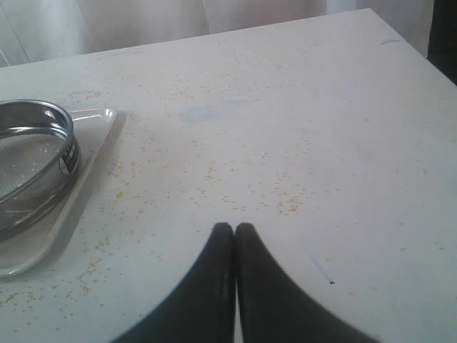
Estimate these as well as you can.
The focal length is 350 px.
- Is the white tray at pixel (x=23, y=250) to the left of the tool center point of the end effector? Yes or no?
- yes
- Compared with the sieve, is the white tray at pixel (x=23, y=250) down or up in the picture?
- down
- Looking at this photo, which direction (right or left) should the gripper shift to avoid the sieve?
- right
